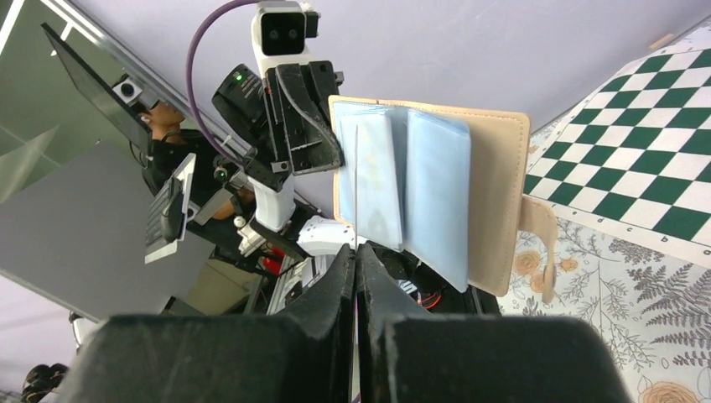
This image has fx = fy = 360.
The range from the camera to point (617, 316) is 0.37 metres.
Point (151, 312) is at a depth of 2.06 metres.
Point (139, 96) lies at a distance from point (617, 316) of about 0.85 metres.
The distance of point (106, 218) from point (107, 238) is about 0.12 metres.
Point (55, 227) and point (638, 304) are 2.45 metres apart.
